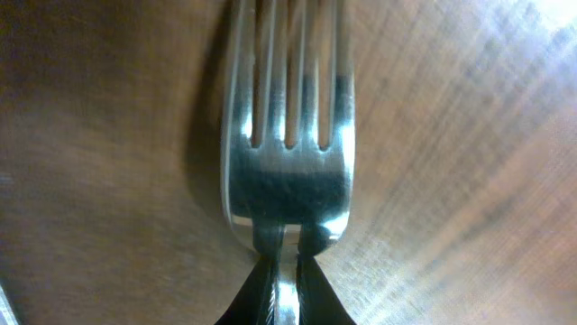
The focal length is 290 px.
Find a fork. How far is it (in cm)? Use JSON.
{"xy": [285, 181], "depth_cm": 7.3}
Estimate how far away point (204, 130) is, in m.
0.073
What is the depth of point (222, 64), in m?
0.065
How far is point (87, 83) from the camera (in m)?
0.067
